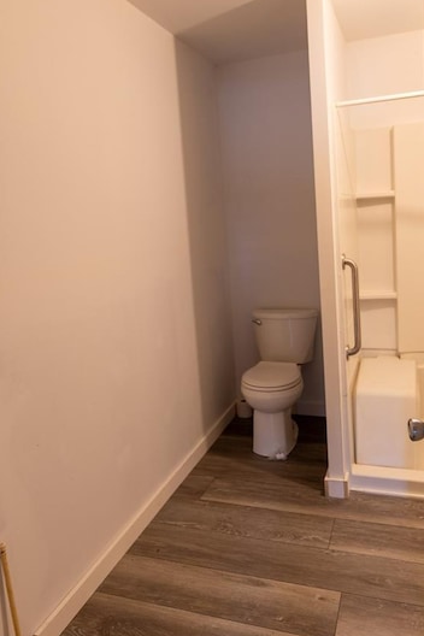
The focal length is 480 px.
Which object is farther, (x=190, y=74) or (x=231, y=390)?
(x=231, y=390)

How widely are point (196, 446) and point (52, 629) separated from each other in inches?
50.9

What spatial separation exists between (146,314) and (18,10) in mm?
1344

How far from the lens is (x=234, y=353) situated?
3.60 meters

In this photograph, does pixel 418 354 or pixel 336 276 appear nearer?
pixel 336 276

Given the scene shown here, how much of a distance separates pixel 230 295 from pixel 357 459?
1.45m

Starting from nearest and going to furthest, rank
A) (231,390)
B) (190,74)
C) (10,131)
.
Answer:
(10,131)
(190,74)
(231,390)

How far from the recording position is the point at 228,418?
3.47m

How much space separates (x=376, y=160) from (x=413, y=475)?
1.83 meters

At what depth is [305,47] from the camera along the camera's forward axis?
9.68ft

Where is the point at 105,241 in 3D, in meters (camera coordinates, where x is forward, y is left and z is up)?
(2.05, 0.45, 0.34)

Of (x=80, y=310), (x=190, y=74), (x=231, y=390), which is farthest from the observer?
(x=231, y=390)

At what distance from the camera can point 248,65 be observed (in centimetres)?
314

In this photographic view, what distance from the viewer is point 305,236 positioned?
328 centimetres

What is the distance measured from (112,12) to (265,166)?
1477 mm

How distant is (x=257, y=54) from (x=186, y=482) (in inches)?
106

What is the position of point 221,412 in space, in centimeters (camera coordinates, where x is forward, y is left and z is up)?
(337, -7, -63)

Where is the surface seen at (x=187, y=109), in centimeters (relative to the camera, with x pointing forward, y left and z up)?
(281, 14, 127)

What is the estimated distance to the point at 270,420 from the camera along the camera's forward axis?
293cm

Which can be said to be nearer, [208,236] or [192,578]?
[192,578]

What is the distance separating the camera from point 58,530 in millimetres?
1829

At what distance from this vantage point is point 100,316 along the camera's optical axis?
2.03 metres

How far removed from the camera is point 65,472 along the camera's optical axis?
6.08 feet
